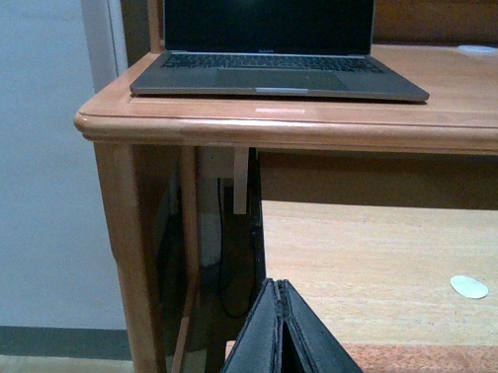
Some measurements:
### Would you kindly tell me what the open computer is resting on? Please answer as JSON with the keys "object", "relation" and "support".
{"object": "laptop", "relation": "on", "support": "wooden desk"}

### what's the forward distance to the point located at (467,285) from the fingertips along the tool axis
142 mm.

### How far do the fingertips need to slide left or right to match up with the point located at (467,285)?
157 mm to the right.

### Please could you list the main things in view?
Laptop, wooden desk, wall, dark cable, pale oval spot, dark gripper tip

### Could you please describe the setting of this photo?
It is an indoor scene with a wooden desk standing next to a pale wall.

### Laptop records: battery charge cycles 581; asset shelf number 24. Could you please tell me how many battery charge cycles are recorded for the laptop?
The laptop has 581 battery charge cycles recorded.

